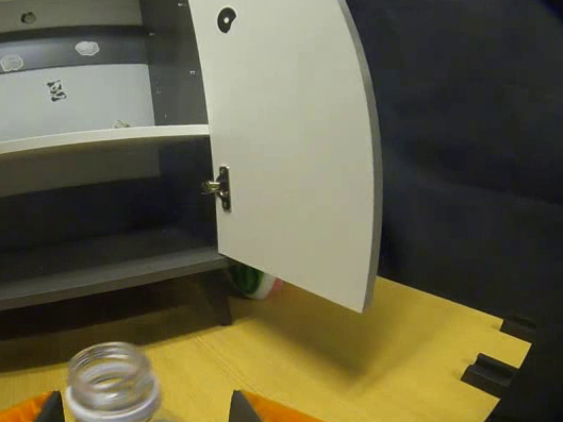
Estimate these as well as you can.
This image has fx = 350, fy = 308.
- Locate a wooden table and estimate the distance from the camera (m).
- (368, 365), 0.409 m
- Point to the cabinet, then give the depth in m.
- (38, 142), 0.296 m
